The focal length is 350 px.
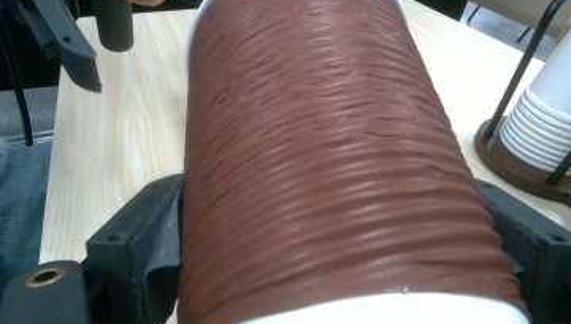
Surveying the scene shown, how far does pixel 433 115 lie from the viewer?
7.0 centimetres

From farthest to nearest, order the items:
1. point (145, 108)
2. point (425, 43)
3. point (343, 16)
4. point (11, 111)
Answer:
1. point (11, 111)
2. point (425, 43)
3. point (145, 108)
4. point (343, 16)

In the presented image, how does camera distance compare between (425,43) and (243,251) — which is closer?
(243,251)

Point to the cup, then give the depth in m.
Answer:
[330, 162], 0.057 m

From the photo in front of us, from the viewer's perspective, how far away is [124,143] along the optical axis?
0.292m

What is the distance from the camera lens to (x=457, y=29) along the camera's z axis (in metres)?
0.561

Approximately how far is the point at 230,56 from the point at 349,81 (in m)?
0.028

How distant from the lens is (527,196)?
0.883ft

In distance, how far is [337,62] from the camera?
6.9cm

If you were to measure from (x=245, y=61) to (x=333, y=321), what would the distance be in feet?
0.178

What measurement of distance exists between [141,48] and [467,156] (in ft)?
1.289

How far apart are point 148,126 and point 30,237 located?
13.3cm

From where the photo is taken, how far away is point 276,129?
0.207 ft

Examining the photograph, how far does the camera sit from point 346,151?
0.058m

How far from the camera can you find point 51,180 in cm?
25.5

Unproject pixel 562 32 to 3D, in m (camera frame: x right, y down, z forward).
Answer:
(1.171, -0.547, 1.464)

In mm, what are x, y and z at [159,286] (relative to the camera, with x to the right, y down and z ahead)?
(-26, 25, 69)

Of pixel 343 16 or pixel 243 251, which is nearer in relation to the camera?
pixel 243 251
